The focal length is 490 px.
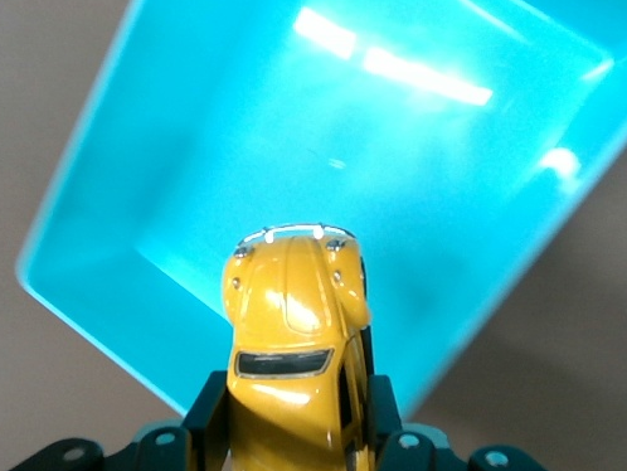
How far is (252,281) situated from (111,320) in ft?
0.722

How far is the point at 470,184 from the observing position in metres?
0.322

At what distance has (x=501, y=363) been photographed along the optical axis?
1.099 feet

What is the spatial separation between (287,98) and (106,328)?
0.651 ft

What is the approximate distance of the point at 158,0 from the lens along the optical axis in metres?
0.271

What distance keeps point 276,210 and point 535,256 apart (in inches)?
7.25

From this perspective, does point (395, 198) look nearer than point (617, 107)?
No

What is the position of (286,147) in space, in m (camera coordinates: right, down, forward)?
(-0.019, -0.064, 0.356)

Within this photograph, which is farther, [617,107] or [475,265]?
[475,265]

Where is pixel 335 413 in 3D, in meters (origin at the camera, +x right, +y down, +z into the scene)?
(0.006, 0.049, 0.134)

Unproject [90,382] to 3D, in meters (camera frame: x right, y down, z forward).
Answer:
(-0.201, 0.132, 0.445)

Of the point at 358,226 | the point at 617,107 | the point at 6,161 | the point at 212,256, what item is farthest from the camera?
the point at 6,161

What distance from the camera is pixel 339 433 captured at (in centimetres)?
13.4

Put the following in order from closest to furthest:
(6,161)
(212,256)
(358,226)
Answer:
(358,226) → (212,256) → (6,161)

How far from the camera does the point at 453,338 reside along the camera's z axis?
0.876ft

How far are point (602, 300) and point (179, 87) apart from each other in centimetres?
31.5

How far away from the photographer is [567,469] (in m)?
0.334

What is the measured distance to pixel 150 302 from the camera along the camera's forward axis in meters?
0.364

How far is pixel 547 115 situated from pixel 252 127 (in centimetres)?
20.1

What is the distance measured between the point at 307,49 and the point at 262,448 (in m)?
0.278

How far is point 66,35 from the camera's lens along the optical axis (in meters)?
0.393

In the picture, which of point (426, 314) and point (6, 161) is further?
point (6, 161)

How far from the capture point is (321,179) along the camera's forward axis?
1.154 ft
